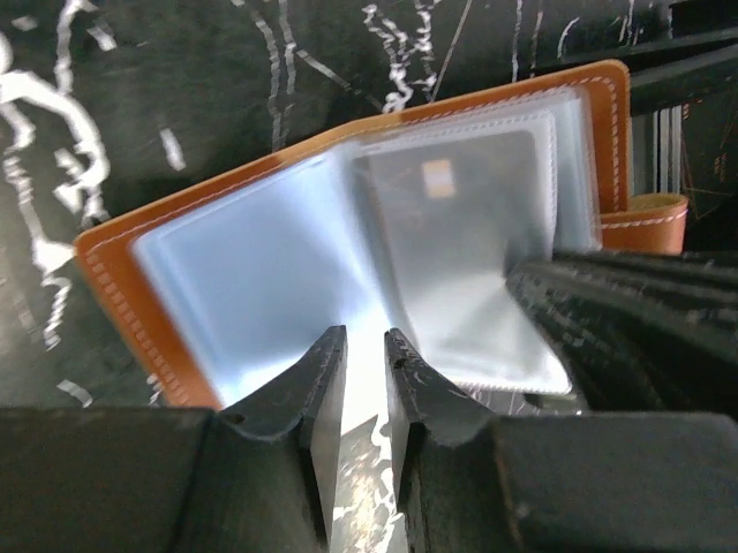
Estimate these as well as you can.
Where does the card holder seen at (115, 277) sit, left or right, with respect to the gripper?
left
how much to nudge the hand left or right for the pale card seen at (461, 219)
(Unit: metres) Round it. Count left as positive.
-0.03
